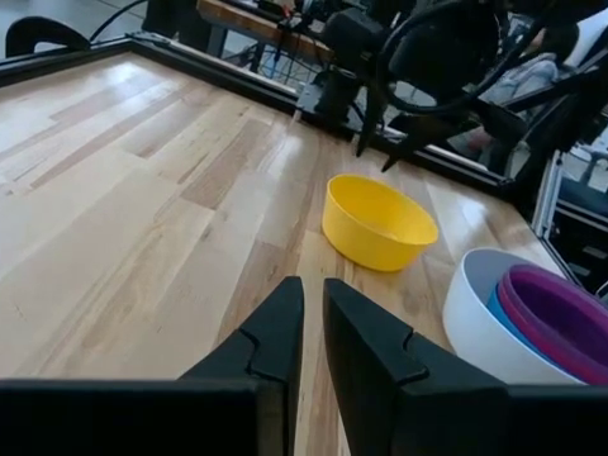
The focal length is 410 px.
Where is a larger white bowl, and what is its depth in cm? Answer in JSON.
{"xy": [487, 346], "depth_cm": 29.1}
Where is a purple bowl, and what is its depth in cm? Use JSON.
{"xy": [563, 318], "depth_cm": 36.6}
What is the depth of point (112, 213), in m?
0.327
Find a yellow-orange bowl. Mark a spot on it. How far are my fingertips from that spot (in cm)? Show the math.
Where the fingertips would meet: pixel (316, 304), depth ≈ 11.0 cm
Yellow-orange bowl: pixel (369, 240), depth ≈ 37.7 cm
Forward = object depth - fingertip depth = 37.7 - 11.0 = 26.7 cm
Right of the fingertips ≈ 7.3 cm
Down from the fingertips ≈ -1.2 cm
Straight-line distance = √(forward² + right² + down²) = √(26.7² + 7.3² + (-1.2)²) = 27.7 cm
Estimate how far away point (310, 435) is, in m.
0.235
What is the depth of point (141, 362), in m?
0.232
